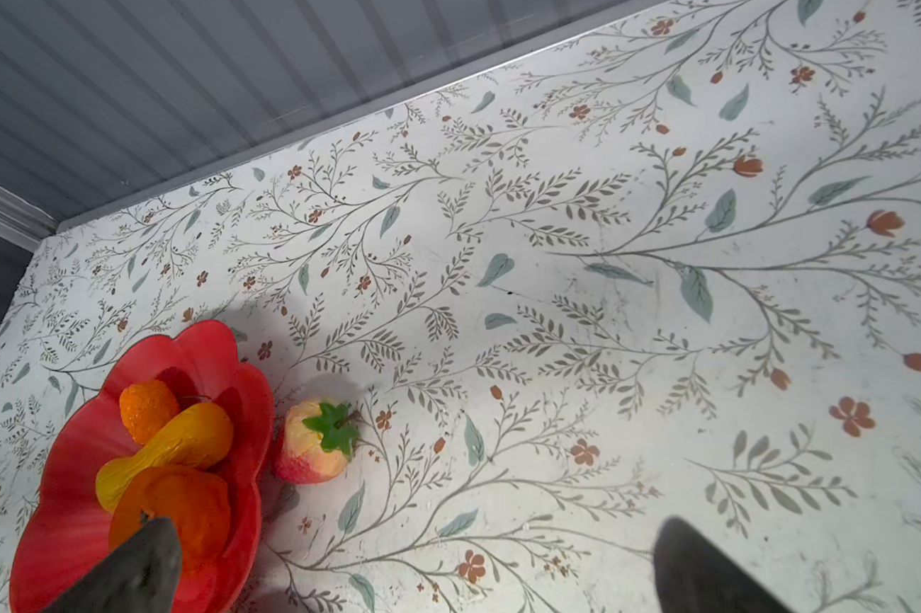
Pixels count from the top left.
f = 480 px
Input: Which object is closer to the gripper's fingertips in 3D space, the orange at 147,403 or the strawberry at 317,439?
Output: the strawberry
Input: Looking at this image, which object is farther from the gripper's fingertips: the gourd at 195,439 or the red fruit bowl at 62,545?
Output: the red fruit bowl
